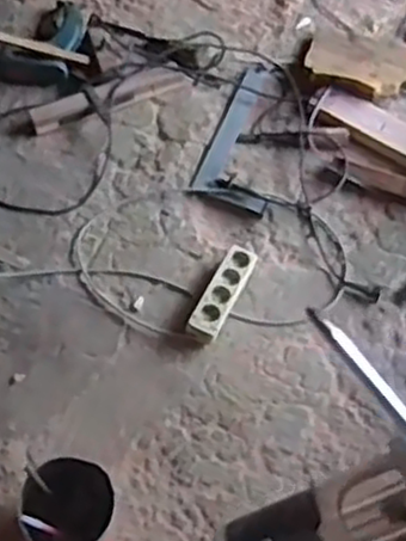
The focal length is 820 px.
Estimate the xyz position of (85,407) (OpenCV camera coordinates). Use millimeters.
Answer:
(-206, 240, 1420)

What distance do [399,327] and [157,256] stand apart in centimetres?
47.4

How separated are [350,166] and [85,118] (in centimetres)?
54.2

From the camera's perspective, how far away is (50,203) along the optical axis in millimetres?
1623

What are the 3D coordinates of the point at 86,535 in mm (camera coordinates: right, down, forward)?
(-181, 411, 1244)

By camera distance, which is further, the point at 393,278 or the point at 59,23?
the point at 59,23

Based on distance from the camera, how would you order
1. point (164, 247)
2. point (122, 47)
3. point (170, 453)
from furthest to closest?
point (122, 47), point (164, 247), point (170, 453)

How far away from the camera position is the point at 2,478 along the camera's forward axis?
1.348 metres

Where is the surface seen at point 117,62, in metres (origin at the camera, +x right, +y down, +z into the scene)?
(-0.177, -0.425, 1.754)

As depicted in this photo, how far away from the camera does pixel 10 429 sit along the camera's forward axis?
54.66 inches

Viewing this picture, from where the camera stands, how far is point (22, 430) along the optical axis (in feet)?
4.553

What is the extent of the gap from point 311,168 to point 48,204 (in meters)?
0.527

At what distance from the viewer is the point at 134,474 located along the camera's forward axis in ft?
4.486

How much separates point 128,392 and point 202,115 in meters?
0.631

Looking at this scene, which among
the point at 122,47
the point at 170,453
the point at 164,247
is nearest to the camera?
the point at 170,453

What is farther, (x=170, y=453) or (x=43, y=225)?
(x=43, y=225)

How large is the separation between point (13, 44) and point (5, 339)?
2.053 ft

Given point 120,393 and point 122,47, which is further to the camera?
point 122,47

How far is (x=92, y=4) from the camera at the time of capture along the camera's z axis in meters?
1.888

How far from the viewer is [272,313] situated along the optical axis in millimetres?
1548

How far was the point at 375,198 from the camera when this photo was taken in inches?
66.00

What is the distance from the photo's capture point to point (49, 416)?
4.607 feet

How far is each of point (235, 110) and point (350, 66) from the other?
0.814 ft
